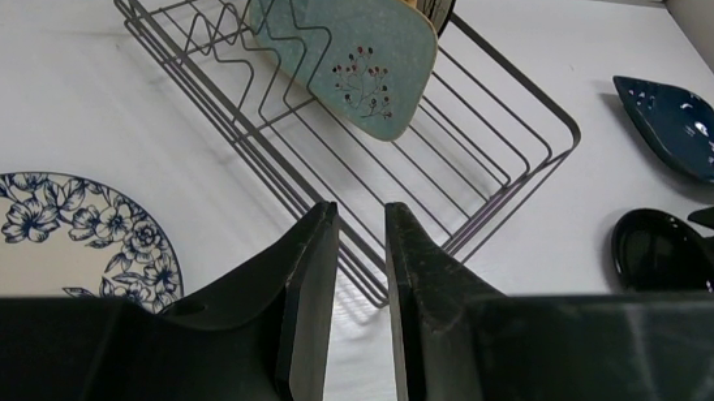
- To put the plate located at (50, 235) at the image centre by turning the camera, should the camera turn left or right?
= left
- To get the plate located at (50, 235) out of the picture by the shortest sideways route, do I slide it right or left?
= left
